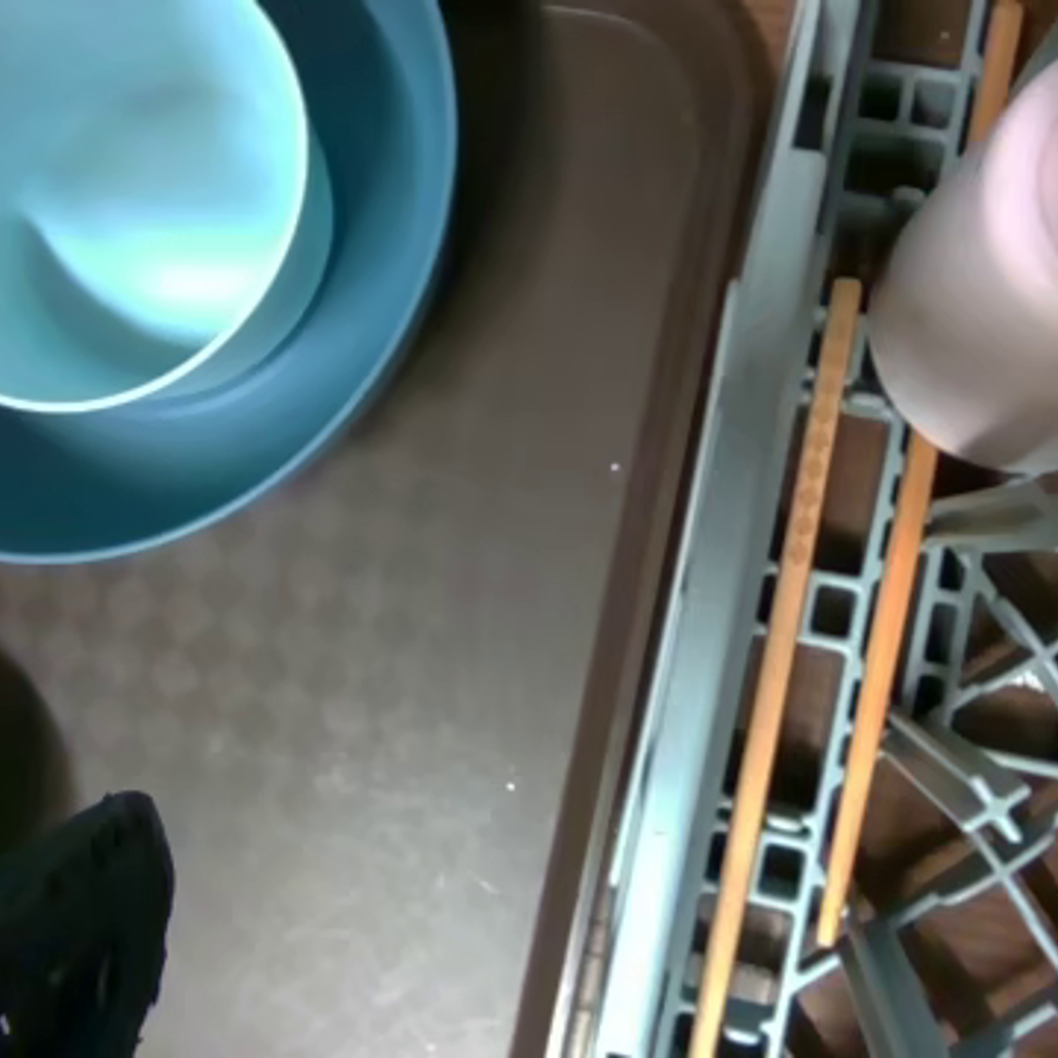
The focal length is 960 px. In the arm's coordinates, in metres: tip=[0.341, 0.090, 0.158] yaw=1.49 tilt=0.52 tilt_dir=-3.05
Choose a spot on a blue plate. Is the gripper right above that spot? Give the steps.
Blue plate: at (16, 486)
Spot straight below the gripper: (662, 761)
Offset right in the image ≈ -0.178 m
Offset up in the image ≈ 0.057 m
Image right, in the arm's axes = (cos(yaw), sin(yaw)) = (cos(1.49), sin(1.49)) = (0.081, 0.997)
Image up, in the arm's axes = (-sin(yaw), cos(yaw)) = (-0.997, 0.081)
Move = offset right × image right + offset up × image up = -0.178 × (0.081, 0.997) + 0.057 × (-0.997, 0.081) = (-0.071, -0.173) m
Target = tip + move = (0.341, 0.090) + (-0.071, -0.173) = (0.270, -0.083) m
Distance to move = √((-0.071)² + (-0.173)²) = 0.187 m
Lined up (within 0.02 m)? 0.187 ≥ 0.02, so no
